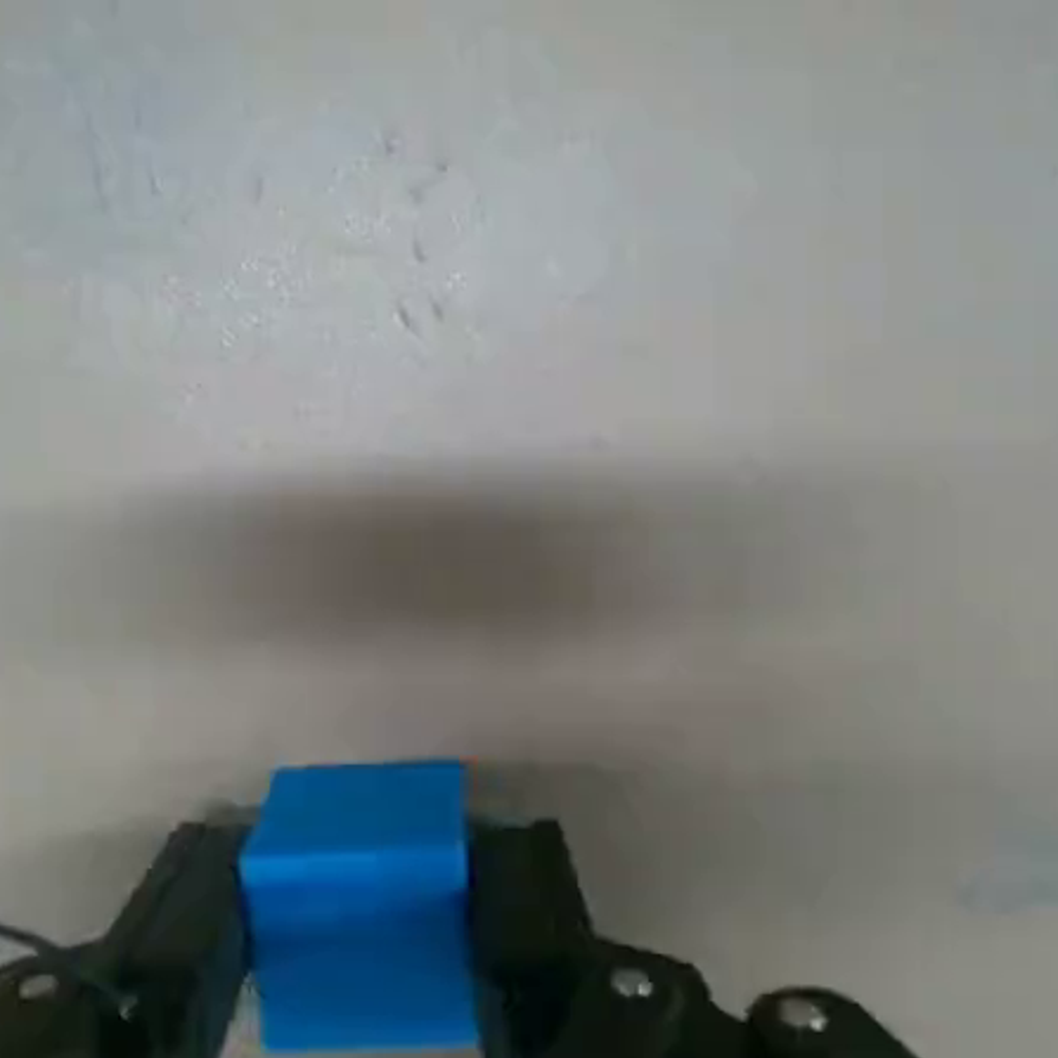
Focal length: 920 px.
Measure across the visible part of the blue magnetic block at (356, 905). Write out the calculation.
Actual span ~ 4.7 cm
Edge pixels: (348, 766), (365, 1049)
Apparent span = sqrt((365 - 348)**2 + (1049 - 766)**2) = 284 px
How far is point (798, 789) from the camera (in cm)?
17.4
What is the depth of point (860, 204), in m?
0.155
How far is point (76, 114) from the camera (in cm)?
15.3
